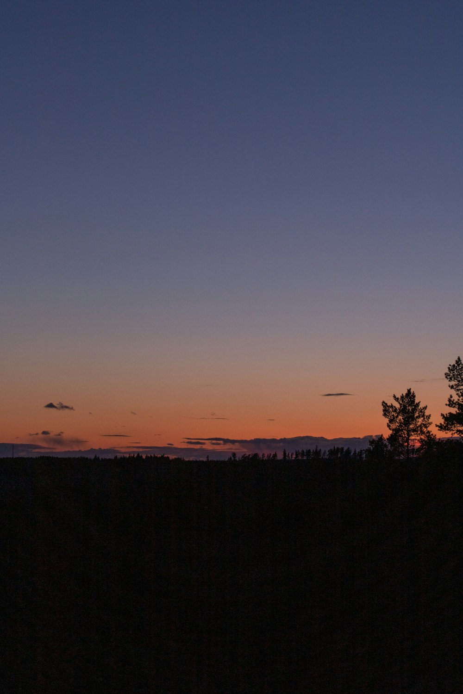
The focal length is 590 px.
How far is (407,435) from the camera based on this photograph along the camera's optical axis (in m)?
57.5

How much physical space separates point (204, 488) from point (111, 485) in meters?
3.31

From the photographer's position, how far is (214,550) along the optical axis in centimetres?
1588

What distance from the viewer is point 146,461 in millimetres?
29953

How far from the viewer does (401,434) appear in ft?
188

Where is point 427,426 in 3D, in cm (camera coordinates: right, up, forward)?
(1881, -766, 5678)

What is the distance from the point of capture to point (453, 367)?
50750 millimetres

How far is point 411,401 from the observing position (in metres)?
57.3

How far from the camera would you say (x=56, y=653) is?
39.2 feet

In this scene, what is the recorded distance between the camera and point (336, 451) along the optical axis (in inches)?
872

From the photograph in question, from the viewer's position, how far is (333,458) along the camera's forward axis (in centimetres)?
2083

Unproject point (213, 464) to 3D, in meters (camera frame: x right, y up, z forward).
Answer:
(-0.70, -4.63, 23.38)

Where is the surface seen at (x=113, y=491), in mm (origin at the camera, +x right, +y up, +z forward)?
(-3943, -4842, 19812)

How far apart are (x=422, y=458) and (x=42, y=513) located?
1244 cm
